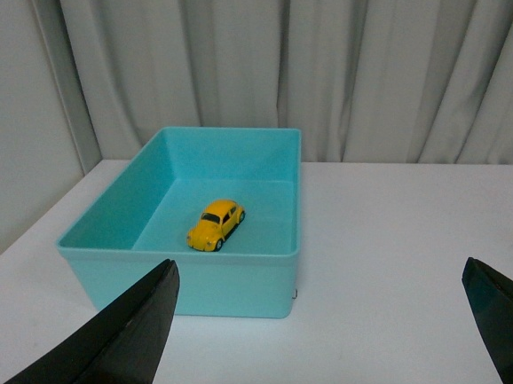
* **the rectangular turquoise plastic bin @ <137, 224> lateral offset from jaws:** 212 mm to the left.
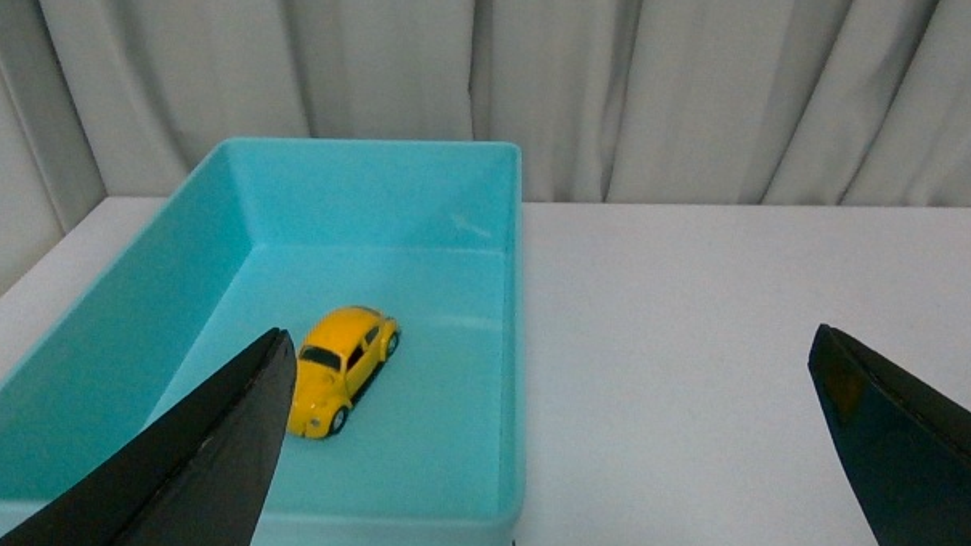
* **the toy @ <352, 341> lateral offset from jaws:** 86 mm to the left.
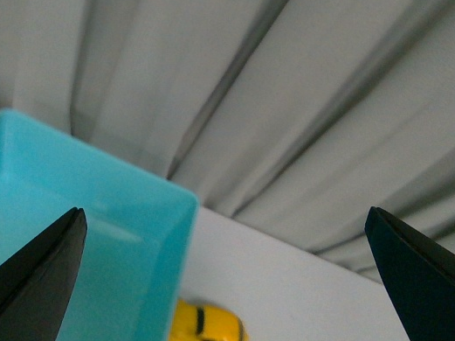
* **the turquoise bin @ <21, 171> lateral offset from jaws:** 215 mm to the left.
